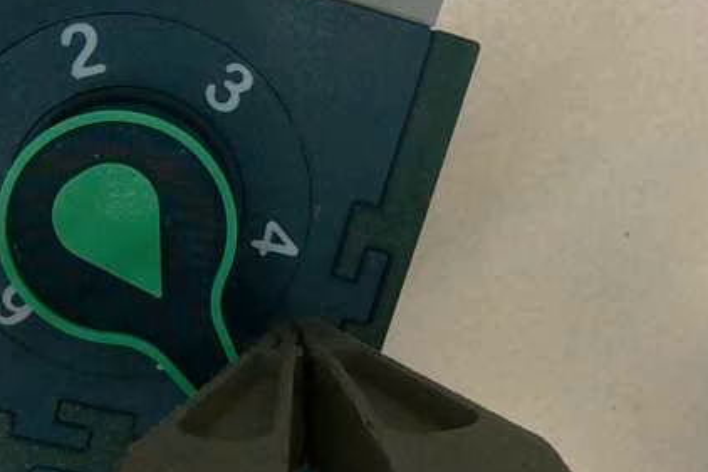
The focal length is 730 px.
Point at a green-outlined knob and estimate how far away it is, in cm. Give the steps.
Location: (116, 222)
Edges: (7, 173), (228, 280)
Size in the image = √((228 - 7)² + (280 - 173)²) = 246 px
Actual size ≈ 4.2 cm
Depth = focal length · actual size / size in the image = 730 · 4.2 / 246 = 12.5 cm
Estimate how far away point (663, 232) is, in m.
0.256
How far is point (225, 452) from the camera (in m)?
0.084
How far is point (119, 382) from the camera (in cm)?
15.5
